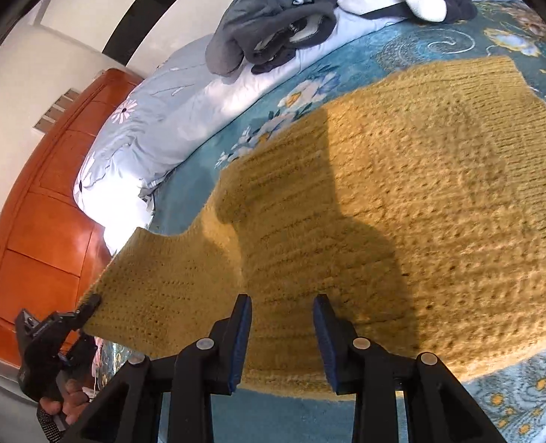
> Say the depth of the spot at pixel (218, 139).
In this image, the depth of the spot at pixel (218, 139) is roughly 415 millimetres.
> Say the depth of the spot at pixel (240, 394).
In this image, the depth of the spot at pixel (240, 394) is roughly 161 millimetres.
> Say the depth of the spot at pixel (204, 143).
In this image, the depth of the spot at pixel (204, 143) is roughly 459 millimetres.
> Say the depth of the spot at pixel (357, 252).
In this image, the depth of the spot at pixel (357, 252) is roughly 119 millimetres.
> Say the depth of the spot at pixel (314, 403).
In this image, the depth of the spot at pixel (314, 403) is roughly 118 millimetres.
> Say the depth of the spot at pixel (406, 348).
In this image, the depth of the spot at pixel (406, 348) is roughly 81 millimetres.
